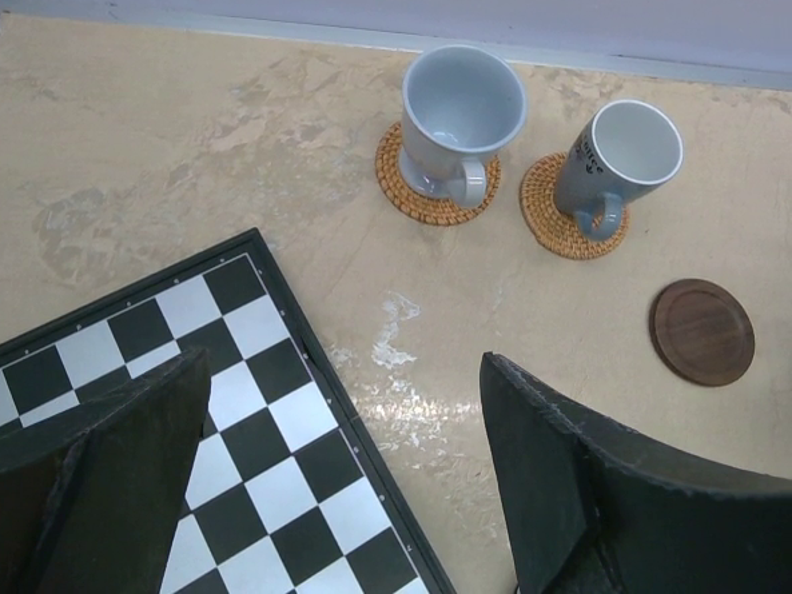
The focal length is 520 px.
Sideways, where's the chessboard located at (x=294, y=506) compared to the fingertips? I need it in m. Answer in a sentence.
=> The lateral shift required before the jaws line up with the chessboard is 0.043 m left.
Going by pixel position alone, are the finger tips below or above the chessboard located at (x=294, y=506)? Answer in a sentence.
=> In the picture, the finger tips are above the chessboard located at (x=294, y=506).
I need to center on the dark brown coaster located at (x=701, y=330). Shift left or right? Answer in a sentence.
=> Relative to the end effector, the dark brown coaster located at (x=701, y=330) falls on the right.
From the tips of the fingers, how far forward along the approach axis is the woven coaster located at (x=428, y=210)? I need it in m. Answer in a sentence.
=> The woven coaster located at (x=428, y=210) lies ahead of the gripper tips, along the gripper axis, by 0.247 m.
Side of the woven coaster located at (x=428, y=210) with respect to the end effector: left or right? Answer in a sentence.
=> To line up with the woven coaster located at (x=428, y=210), the gripper must shift right.
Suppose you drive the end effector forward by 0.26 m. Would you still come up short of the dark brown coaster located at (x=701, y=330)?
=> No.
